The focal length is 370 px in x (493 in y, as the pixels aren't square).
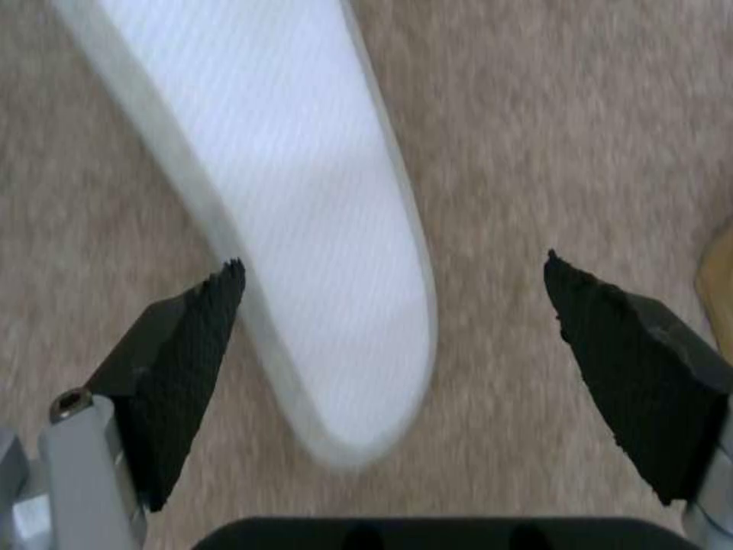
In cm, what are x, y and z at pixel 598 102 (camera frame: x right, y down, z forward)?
(13.7, -7.7, 22.1)

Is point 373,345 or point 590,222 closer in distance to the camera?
point 373,345

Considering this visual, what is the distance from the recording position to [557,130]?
213 millimetres

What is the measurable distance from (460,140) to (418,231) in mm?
47

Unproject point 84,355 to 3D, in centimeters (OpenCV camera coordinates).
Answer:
(-11.3, 2.4, 14.6)

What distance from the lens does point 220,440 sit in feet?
0.529

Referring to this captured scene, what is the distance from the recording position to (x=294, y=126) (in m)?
0.151

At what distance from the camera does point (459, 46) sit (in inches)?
7.65

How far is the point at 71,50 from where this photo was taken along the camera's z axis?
0.145m

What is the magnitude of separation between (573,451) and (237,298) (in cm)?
19.8

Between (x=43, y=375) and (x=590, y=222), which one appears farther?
(x=590, y=222)

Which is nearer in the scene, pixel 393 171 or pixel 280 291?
pixel 280 291

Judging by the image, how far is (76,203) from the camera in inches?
5.78

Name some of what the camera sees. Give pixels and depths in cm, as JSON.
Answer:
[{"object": "slipper", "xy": [306, 191], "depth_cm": 15.1}]

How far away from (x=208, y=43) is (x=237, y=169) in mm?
36

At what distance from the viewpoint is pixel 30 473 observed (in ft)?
0.218

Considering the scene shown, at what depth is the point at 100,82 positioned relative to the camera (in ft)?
0.486

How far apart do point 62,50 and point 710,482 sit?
0.219 m
